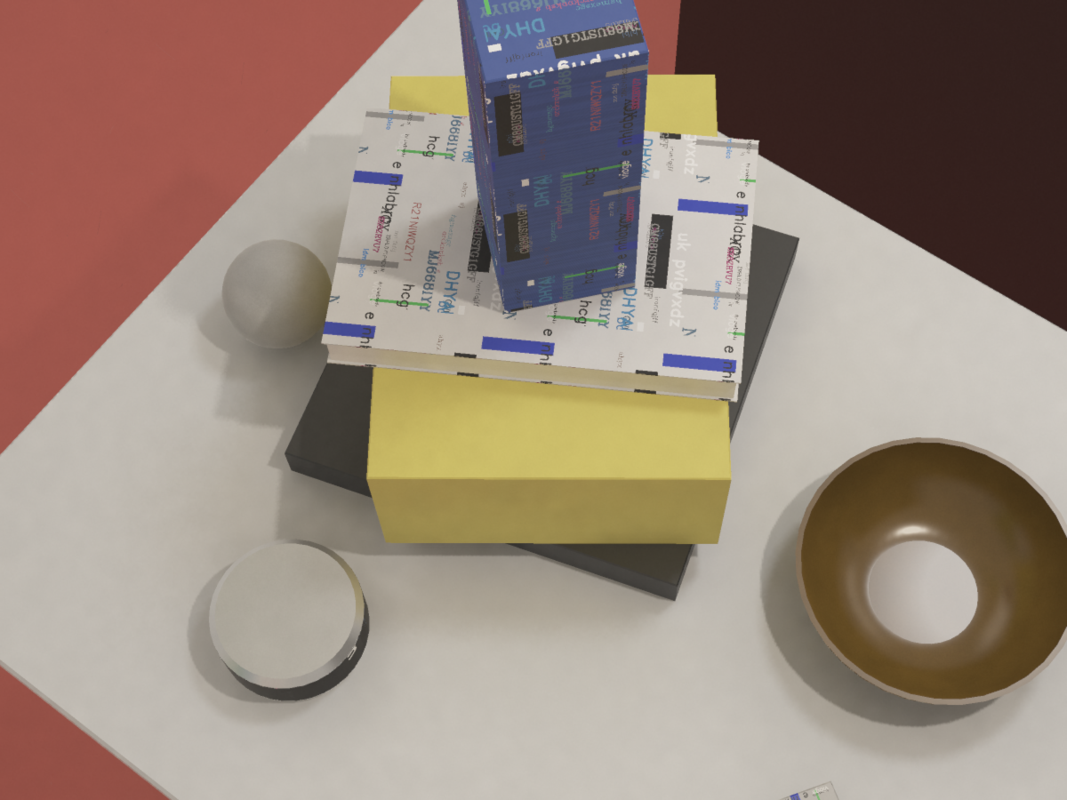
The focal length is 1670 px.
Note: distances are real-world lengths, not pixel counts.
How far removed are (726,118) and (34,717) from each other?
0.950 metres

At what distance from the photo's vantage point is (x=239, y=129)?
6.742 feet

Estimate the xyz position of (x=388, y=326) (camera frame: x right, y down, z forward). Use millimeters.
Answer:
(-75, -38, 859)

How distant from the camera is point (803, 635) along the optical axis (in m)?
0.932

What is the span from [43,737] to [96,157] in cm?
71.6

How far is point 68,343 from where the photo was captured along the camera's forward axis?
6.344 ft

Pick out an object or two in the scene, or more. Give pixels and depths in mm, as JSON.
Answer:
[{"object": "ball", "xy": [276, 293], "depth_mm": 964}, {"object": "book", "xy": [450, 293], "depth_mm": 867}]

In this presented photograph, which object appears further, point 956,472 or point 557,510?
point 956,472

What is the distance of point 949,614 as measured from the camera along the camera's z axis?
3.054 ft

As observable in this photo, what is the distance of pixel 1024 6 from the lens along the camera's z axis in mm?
1315

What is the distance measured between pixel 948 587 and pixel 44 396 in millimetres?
1254

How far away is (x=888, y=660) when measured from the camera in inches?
36.04

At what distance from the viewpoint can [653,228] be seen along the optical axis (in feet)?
2.888

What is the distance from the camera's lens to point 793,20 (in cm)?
151.0

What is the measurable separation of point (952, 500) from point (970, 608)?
0.062 m

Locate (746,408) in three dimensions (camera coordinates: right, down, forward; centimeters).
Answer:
(12.7, 0.5, 99.2)

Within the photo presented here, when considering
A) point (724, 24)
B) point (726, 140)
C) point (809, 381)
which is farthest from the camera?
point (724, 24)

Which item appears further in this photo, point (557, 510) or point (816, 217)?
point (816, 217)
